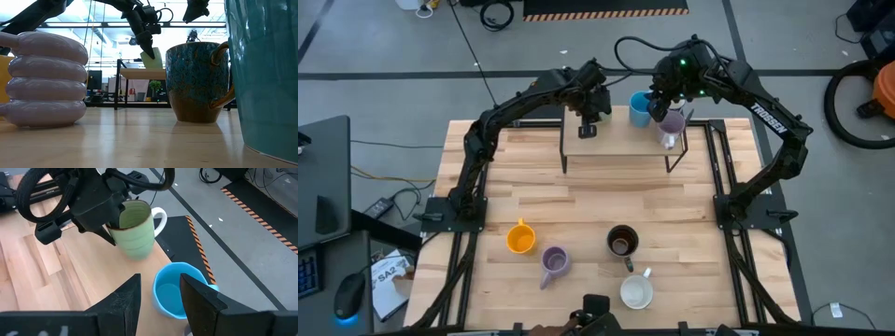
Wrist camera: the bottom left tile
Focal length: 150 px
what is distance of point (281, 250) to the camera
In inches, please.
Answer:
I'd say 64.6 in.
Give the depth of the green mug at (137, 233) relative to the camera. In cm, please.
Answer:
The camera is 26.2 cm from the green mug at (137, 233).
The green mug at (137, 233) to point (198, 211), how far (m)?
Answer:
They're about 1.702 m apart.
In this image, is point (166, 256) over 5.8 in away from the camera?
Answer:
yes
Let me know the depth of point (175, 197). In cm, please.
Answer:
184.8 cm or so.
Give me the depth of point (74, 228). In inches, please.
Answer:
The camera is 14.6 in from point (74, 228).
